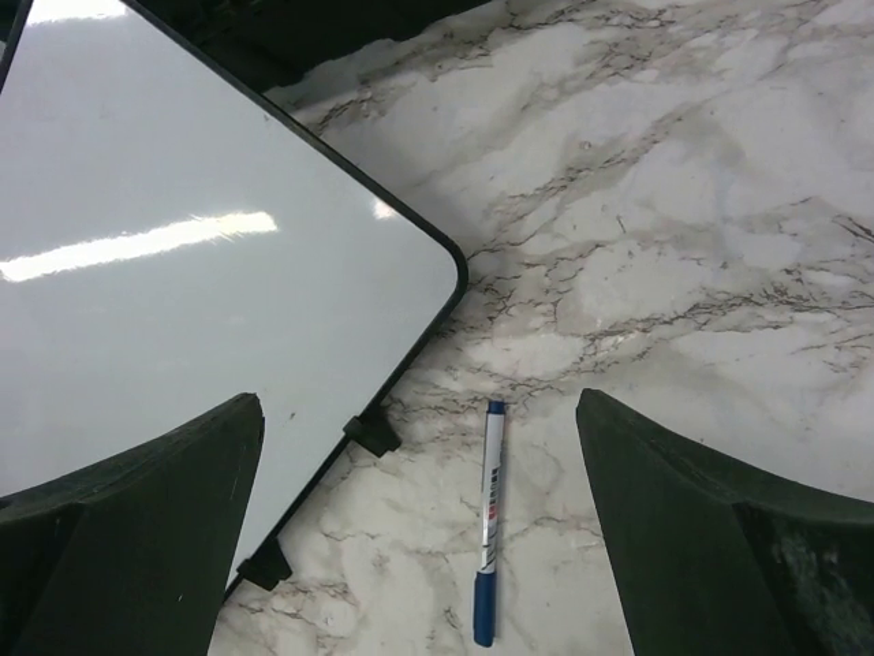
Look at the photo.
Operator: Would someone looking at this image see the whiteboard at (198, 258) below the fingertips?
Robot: No.
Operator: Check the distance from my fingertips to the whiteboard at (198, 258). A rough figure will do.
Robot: Approximately 236 mm.
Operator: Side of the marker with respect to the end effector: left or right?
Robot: I'm going with right.
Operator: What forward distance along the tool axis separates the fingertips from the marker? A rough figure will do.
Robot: 8 mm or so.
